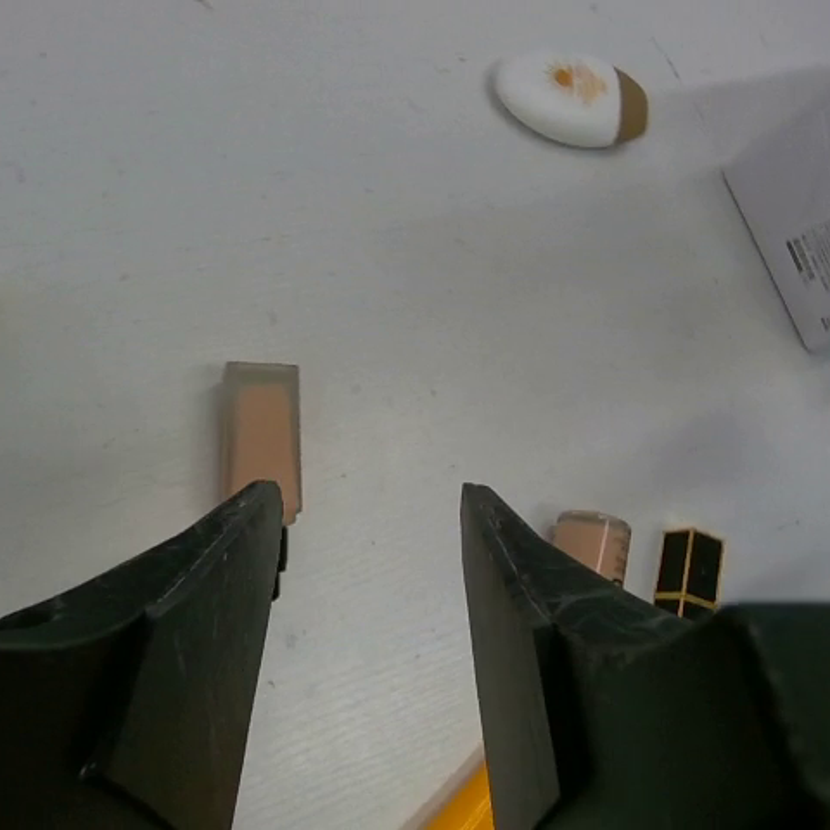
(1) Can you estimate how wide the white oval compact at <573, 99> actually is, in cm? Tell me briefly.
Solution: The white oval compact at <573, 99>: about 5.5 centimeters.
